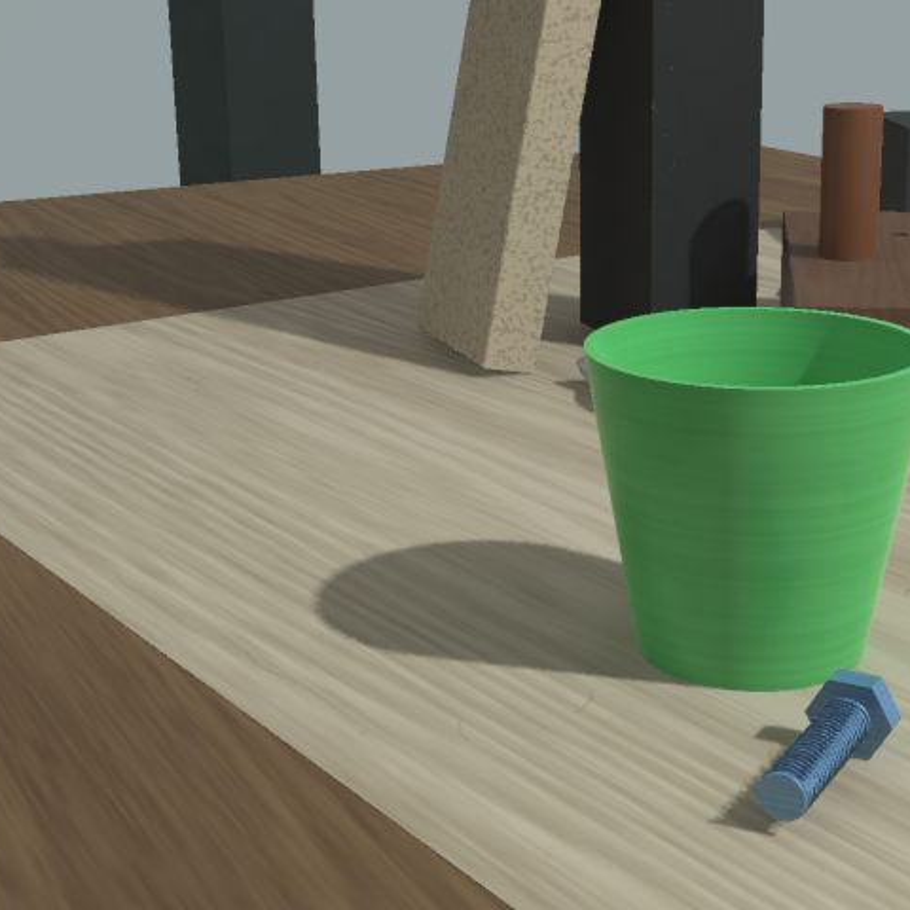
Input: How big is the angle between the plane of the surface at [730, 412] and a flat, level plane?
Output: 81 degrees
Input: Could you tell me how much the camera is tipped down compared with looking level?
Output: 17 degrees
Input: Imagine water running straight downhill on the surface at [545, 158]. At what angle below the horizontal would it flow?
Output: 90 degrees
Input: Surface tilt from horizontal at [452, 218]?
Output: 79 degrees
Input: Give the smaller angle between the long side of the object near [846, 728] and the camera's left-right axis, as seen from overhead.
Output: 59 degrees
